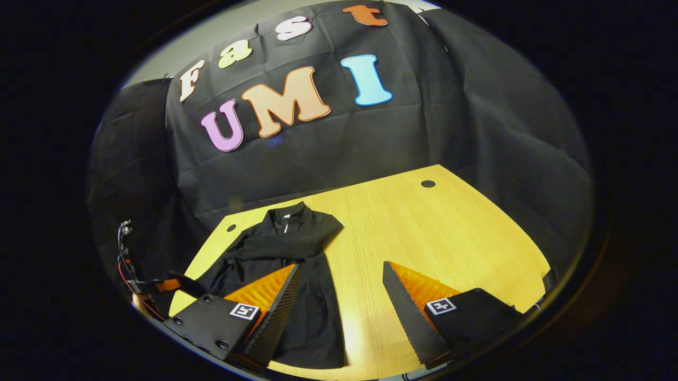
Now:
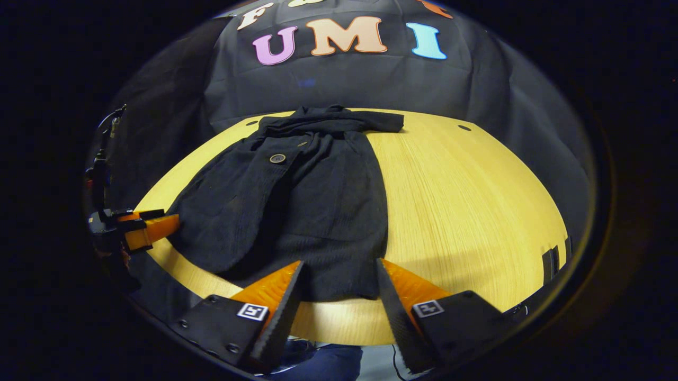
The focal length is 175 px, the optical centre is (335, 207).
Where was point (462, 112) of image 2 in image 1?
[424, 155]
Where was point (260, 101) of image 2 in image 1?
[234, 192]
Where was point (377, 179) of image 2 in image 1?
[341, 315]
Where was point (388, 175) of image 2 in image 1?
[351, 307]
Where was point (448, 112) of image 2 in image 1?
[410, 163]
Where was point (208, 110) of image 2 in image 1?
[189, 203]
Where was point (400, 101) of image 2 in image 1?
[360, 168]
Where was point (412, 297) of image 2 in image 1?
on the gripper
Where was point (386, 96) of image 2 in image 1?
[346, 166]
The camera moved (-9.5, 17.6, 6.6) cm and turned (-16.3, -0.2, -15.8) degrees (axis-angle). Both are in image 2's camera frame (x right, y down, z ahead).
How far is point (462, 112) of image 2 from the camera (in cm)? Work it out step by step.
In image 1: (424, 155)
Lens distortion: too large to triangulate
Depth ~ 52.5 cm
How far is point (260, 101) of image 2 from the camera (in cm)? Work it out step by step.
In image 1: (234, 192)
Lens distortion: too large to triangulate
Depth ~ 75.4 cm
